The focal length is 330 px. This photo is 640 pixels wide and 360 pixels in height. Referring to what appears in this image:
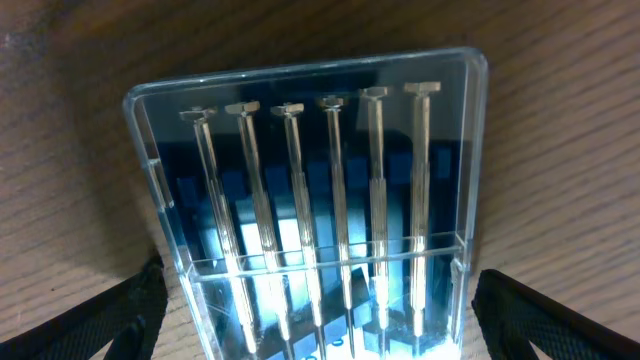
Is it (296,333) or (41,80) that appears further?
(296,333)

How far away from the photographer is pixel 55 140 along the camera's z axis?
0.080 metres

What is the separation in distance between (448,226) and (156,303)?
0.085m

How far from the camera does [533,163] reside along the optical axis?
0.288 ft

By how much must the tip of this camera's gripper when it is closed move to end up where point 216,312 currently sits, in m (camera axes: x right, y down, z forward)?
(-0.030, 0.005, 0.002)

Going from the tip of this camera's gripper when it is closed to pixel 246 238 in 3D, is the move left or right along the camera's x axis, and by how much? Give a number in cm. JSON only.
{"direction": "left", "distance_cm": 1.9}

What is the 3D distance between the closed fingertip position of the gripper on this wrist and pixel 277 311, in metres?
0.013

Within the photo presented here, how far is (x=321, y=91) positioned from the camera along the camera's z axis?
2.99 inches

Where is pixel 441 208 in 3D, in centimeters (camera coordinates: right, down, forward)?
(3.4, 0.8, 8.8)

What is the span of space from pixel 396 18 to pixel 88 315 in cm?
9.1

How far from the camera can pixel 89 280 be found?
0.096 m

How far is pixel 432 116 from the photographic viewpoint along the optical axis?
0.261 feet

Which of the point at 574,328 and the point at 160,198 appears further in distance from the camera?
the point at 160,198

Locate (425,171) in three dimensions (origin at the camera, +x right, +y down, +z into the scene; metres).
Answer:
(0.028, -0.002, 0.082)

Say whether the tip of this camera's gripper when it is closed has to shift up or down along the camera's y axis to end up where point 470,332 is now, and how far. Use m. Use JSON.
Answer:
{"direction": "down", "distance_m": 0.018}

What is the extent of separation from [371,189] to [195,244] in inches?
1.94

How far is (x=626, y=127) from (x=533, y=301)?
0.053 m

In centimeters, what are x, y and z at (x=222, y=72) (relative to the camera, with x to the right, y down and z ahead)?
(-2.2, -2.4, 7.5)

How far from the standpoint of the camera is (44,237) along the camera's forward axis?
0.296 feet

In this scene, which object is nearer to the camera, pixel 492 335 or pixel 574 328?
pixel 574 328

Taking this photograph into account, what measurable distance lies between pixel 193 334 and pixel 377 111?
92 mm

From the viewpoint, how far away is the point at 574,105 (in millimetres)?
82

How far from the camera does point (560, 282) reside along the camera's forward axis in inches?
4.11

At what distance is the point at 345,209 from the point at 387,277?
0.085 ft

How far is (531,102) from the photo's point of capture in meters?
0.081
